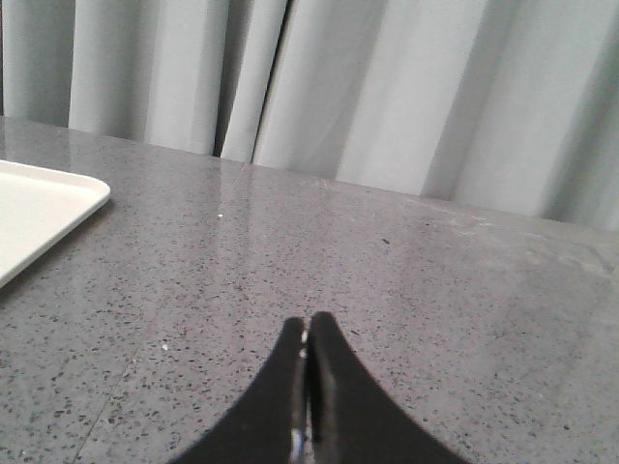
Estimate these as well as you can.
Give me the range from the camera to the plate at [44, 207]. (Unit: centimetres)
38.5 cm
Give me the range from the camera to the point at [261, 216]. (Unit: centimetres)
46.8 cm
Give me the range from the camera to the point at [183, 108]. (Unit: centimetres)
60.9 cm
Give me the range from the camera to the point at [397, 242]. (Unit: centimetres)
47.2 cm
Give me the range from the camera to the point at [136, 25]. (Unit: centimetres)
60.9 cm
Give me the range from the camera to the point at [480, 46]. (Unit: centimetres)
58.7 cm
